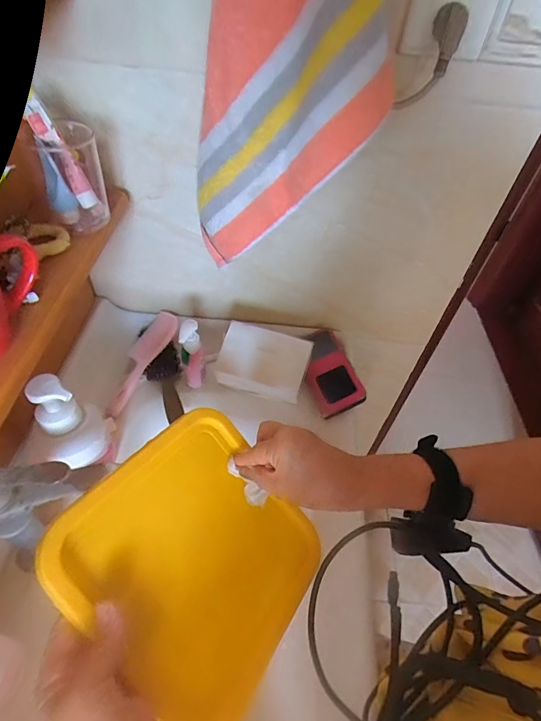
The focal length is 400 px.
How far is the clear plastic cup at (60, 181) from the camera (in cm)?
47.5
